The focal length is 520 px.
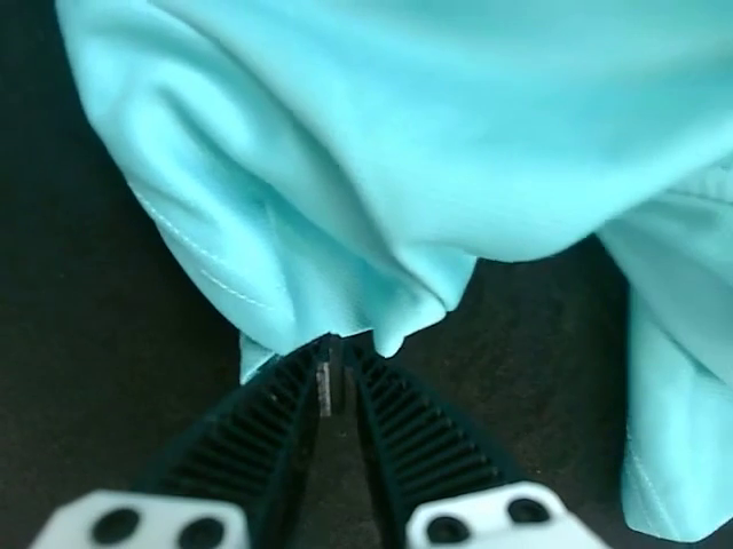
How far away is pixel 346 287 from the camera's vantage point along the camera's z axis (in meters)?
0.146

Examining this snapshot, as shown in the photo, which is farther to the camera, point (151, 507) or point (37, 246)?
point (37, 246)

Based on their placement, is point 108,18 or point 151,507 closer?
point 151,507

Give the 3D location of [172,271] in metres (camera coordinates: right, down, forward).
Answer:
(-0.061, 0.002, 0.168)

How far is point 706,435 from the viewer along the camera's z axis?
0.543 ft

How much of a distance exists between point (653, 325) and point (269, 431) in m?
0.121

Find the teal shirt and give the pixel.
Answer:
[378, 172]

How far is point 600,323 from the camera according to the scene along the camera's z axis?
0.565ft

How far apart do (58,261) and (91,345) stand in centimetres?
3.1

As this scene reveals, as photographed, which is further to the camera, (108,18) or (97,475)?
(97,475)

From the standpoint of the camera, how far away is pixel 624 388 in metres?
0.181

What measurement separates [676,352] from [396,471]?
112mm

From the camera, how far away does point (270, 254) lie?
0.467 feet

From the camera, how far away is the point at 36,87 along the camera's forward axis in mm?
149

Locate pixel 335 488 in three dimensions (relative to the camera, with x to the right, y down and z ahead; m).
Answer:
(-0.010, 0.086, 0.201)

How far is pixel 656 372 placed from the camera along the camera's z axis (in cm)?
16.0

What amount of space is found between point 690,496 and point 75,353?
21.3 cm

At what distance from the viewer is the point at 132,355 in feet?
0.592
